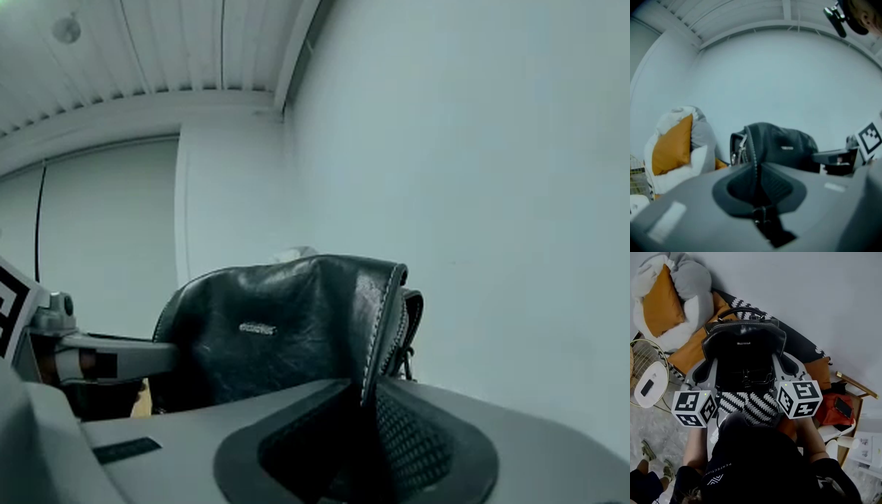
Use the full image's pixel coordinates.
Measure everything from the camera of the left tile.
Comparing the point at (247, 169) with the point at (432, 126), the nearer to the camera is the point at (432, 126).
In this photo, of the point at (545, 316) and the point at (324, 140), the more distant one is the point at (324, 140).
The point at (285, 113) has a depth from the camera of 2.27 meters.
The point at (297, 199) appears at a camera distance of 1.79 meters.
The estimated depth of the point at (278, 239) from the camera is 2.08 meters.
